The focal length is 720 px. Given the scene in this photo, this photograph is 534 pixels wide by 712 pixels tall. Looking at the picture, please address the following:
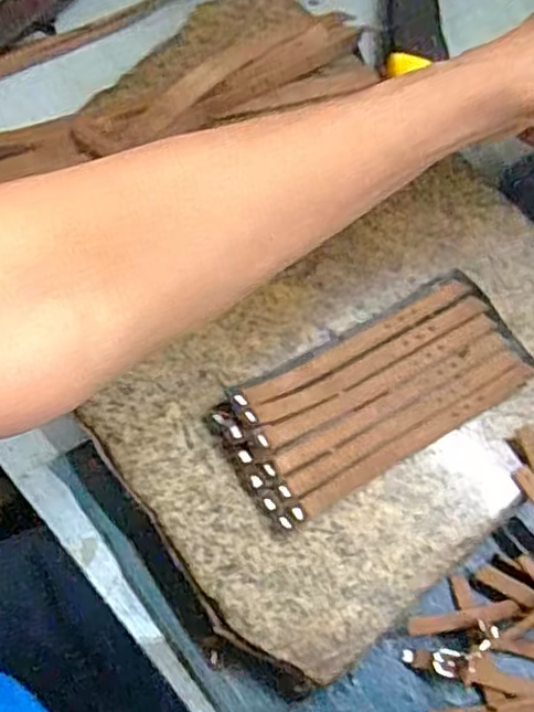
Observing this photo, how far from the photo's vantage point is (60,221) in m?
0.240

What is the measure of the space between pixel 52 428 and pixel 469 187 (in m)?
0.260

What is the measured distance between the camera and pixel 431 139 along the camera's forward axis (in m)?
0.322

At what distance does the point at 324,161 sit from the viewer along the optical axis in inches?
11.53

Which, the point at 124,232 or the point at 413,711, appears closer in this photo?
the point at 124,232

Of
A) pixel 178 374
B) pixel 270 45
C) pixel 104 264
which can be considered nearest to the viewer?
pixel 104 264

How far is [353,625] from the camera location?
0.315m

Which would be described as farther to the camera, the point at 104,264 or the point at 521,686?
the point at 521,686

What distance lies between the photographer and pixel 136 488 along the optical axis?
0.332m

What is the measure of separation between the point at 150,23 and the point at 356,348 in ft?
0.854

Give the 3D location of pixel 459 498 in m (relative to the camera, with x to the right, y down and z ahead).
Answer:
(0.091, 0.069, 0.343)

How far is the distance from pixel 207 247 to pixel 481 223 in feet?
0.647

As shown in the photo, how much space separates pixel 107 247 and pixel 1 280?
38 millimetres

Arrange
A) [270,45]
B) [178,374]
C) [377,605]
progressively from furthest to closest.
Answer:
[270,45]
[178,374]
[377,605]

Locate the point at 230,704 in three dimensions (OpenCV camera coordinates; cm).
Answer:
(-1.7, 16.2, 32.1)

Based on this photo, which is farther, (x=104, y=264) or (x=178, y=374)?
(x=178, y=374)

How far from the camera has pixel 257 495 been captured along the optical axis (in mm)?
332

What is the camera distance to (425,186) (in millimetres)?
414

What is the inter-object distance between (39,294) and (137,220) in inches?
1.71

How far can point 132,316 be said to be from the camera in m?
0.255

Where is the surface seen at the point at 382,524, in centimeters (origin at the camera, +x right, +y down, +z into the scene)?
(5.4, 8.0, 33.5)

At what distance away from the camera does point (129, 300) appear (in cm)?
25.3

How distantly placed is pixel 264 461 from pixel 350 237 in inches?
5.32
